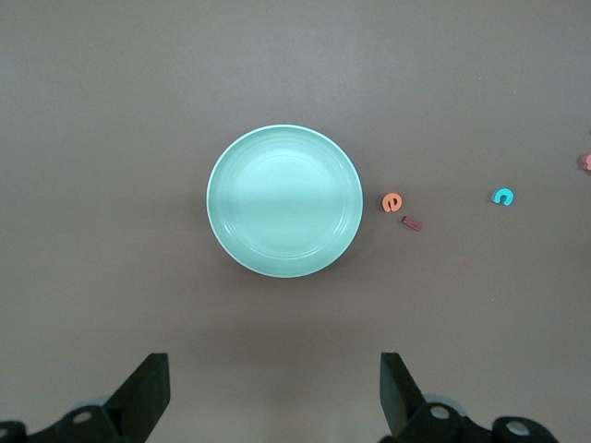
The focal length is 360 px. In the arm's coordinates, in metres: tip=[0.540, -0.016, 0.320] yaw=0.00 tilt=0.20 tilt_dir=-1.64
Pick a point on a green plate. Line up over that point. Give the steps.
Green plate: at (286, 197)
Where the gripper would land: (293, 202)
Offset right in the picture: about -0.009 m
Offset up in the picture: about 0.006 m
Picture right, in the arm's axes = (cos(yaw), sin(yaw)) = (cos(0.00), sin(0.00)) = (1.000, 0.000)
Picture up, in the arm's axes = (-sin(yaw), cos(yaw)) = (0.000, 1.000)
Move = offset right * picture right + offset up * picture up = -0.009 * (1.000, 0.000) + 0.006 * (0.000, 1.000) = (-0.009, 0.006) m
Goal = tip + move = (0.540, -0.016) + (-0.009, 0.006) = (0.531, -0.010) m
Length of the move = sqrt((-0.009)^2 + 0.006^2) = 0.011 m
Lined up before the move (within 0.02 m)? 0.011 < 0.02, so yes
